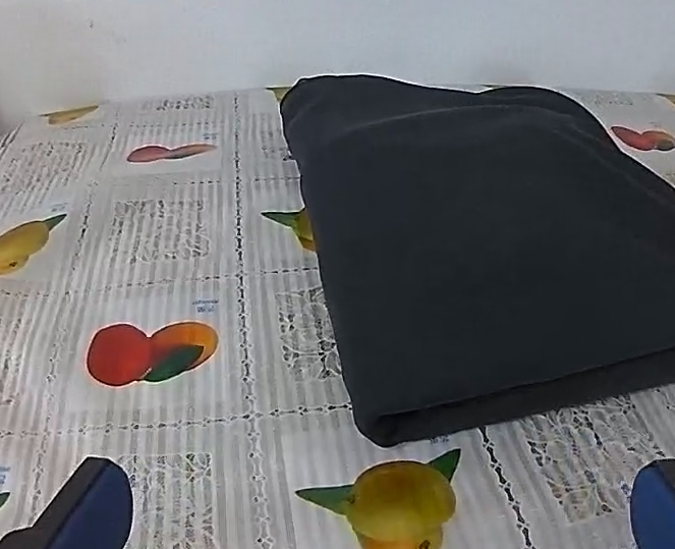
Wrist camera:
Question: Estimate depth: the dark garment located at (522, 243). Give it in centimeters. If something is missing from the image, reply 'can't see it'.
Answer: 35.2 cm.

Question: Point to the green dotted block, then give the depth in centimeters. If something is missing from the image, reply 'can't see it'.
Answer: can't see it

